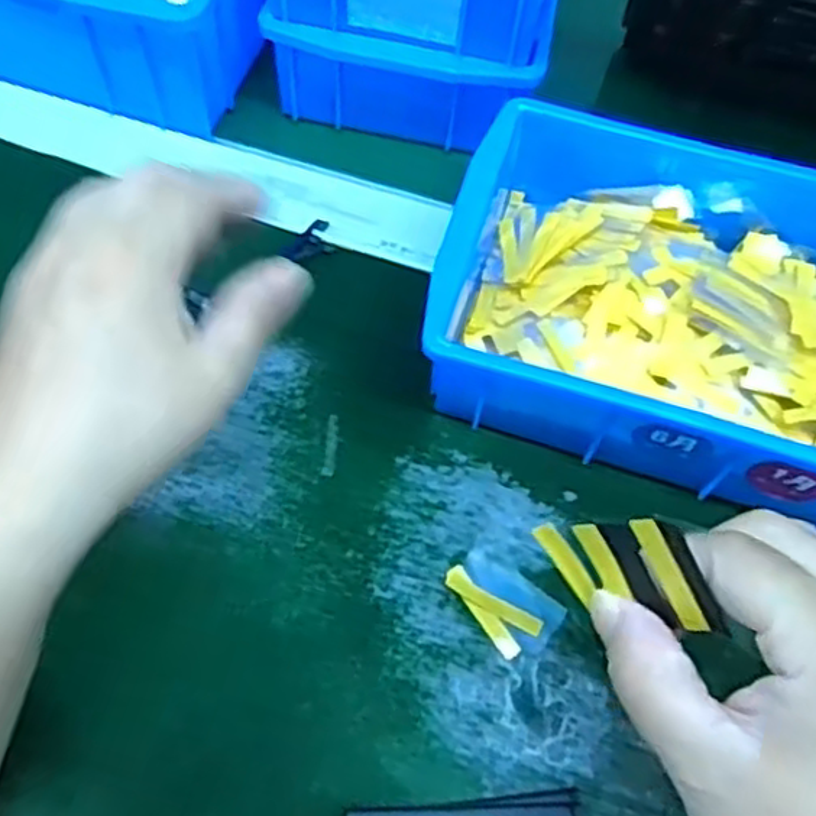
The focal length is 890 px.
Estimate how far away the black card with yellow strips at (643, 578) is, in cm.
24.5
